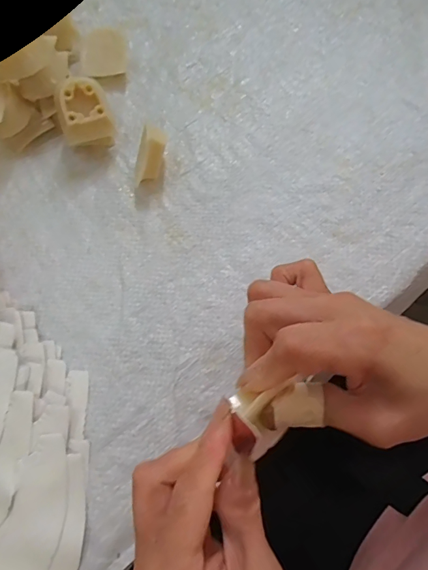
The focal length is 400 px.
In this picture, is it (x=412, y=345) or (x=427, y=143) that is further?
(x=427, y=143)

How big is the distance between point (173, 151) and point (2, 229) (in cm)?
14.8

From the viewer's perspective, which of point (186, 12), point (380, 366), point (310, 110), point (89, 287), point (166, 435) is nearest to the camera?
point (380, 366)

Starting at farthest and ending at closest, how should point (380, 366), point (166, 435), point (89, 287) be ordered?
point (89, 287)
point (166, 435)
point (380, 366)

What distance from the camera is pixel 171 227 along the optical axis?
307mm

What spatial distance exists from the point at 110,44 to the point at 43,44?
6.6 centimetres

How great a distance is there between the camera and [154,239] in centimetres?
30.5

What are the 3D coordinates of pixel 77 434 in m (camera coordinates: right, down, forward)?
(-0.087, 0.096, 0.259)

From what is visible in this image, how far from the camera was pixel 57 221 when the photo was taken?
313mm

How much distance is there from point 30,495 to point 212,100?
321mm

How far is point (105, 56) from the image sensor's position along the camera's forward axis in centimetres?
34.9

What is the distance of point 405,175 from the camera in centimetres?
31.4

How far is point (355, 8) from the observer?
36.9 cm

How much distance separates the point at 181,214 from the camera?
1.021 feet

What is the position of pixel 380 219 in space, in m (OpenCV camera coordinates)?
(0.125, -0.049, 0.304)

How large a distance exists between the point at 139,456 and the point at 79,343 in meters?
0.087

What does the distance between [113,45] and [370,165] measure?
24.1 cm

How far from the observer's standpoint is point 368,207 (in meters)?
0.307

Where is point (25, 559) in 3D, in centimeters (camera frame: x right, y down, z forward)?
(-10.8, 15.7, 23.1)

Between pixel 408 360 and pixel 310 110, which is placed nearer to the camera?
pixel 408 360

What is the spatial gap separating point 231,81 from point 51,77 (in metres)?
0.147

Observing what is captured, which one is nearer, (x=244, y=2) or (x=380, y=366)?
(x=380, y=366)

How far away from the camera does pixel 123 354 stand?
277 mm
